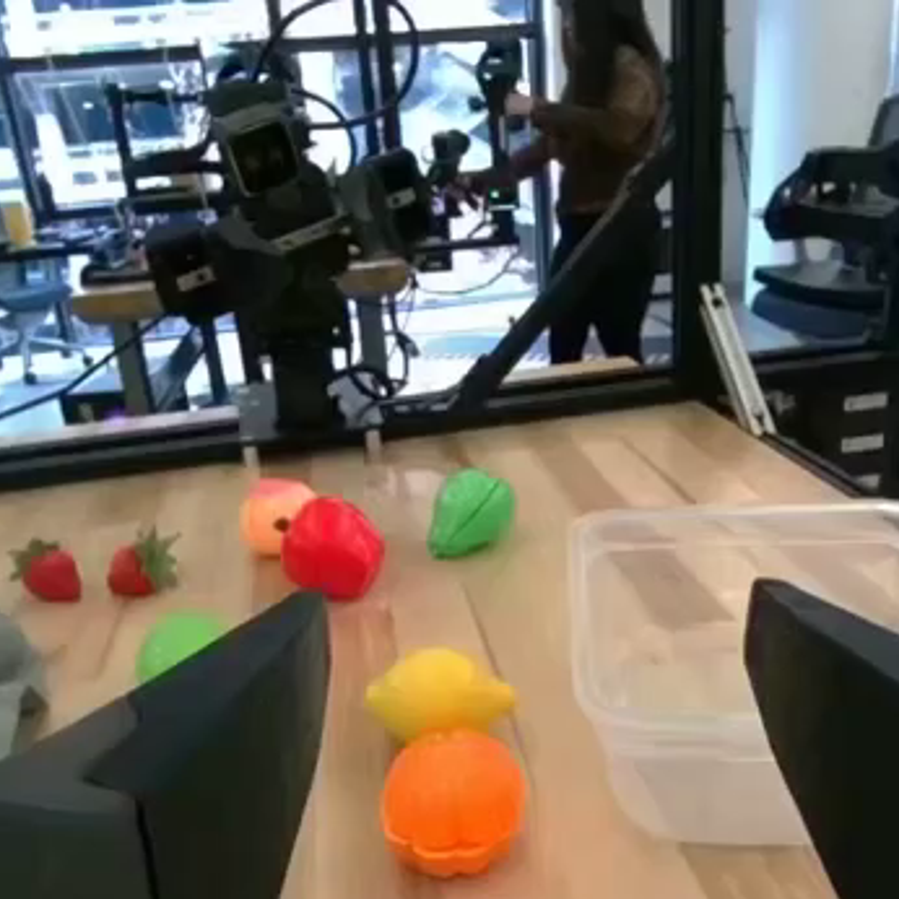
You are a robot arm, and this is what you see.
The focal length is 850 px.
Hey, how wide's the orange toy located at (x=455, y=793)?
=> About 2.0 inches.
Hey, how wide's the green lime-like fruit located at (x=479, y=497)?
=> About 1.9 inches.
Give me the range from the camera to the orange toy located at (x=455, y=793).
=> About 11.5 inches.
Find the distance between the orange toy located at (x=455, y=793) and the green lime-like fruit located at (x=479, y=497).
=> About 10.0 inches.
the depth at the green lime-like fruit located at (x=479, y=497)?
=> About 20.8 inches.
